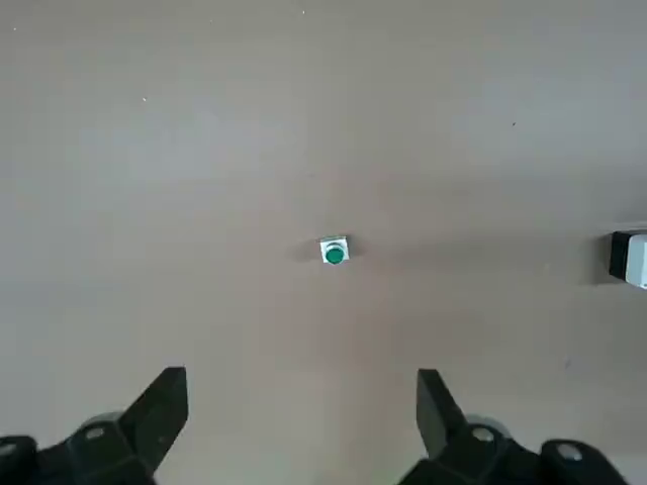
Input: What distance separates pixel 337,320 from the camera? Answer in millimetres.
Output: Pixel 337,320 lies at roughly 631 millimetres from the camera.
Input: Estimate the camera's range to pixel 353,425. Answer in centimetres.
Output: Looking through the camera, pixel 353,425 is about 66.9 centimetres away.
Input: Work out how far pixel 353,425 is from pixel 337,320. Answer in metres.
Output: The actual distance between pixel 353,425 and pixel 337,320 is close to 0.194 metres.
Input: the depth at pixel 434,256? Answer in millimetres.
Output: Pixel 434,256 is at a depth of 605 millimetres.
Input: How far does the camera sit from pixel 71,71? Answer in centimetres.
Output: The distance between the lens and pixel 71,71 is 56.1 centimetres.
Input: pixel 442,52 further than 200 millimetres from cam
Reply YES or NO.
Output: YES
